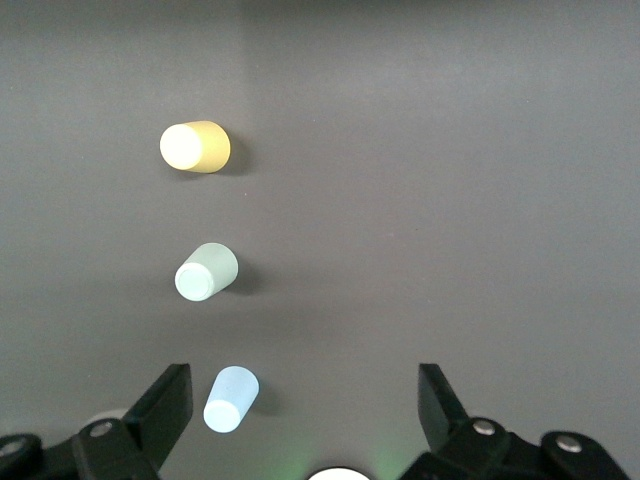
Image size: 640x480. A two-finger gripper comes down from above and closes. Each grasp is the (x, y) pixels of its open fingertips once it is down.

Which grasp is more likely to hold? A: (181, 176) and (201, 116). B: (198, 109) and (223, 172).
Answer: A

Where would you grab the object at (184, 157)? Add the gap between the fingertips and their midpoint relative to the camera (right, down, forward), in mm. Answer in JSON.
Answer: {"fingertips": [[193, 115], [196, 178]], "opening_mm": 84, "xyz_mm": [-173, -128, 523]}

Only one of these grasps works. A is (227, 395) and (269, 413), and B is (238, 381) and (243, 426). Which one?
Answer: B

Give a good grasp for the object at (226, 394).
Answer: [[204, 392], [252, 413]]

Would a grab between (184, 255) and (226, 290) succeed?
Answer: Yes

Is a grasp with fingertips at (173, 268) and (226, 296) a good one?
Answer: Yes

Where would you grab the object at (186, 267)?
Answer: [[184, 252], [224, 294]]

